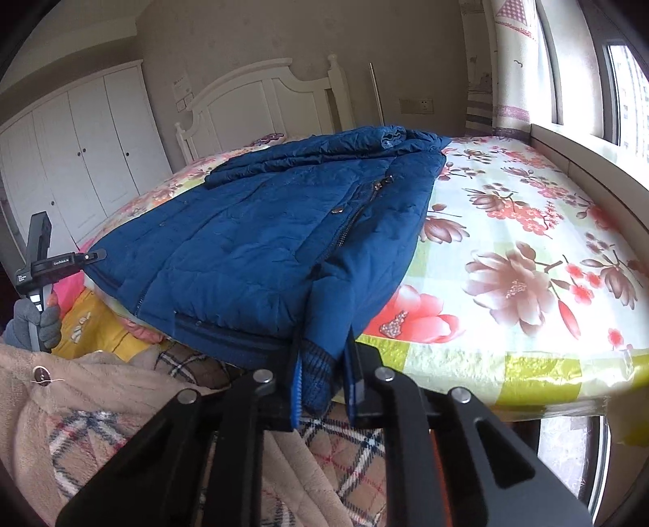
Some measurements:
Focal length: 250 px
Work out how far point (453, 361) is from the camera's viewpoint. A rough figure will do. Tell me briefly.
The camera sees point (453, 361) at a depth of 10 centimeters.

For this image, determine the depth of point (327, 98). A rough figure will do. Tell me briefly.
Along the camera's viewing axis, point (327, 98) is 115 centimeters out.

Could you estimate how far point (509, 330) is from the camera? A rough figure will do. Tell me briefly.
Point (509, 330) appears at a camera distance of 10 centimeters.

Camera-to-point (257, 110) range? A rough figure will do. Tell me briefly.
From where the picture was taken, point (257, 110) is about 134 centimeters away.

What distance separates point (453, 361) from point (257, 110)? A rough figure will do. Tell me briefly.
The actual distance between point (453, 361) and point (257, 110) is close to 169 centimeters.

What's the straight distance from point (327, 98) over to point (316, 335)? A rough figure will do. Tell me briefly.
The direct distance between point (327, 98) and point (316, 335) works out to 142 centimeters.

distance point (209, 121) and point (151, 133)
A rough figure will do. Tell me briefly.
The 3D distance between point (209, 121) and point (151, 133) comes to 98 centimeters.

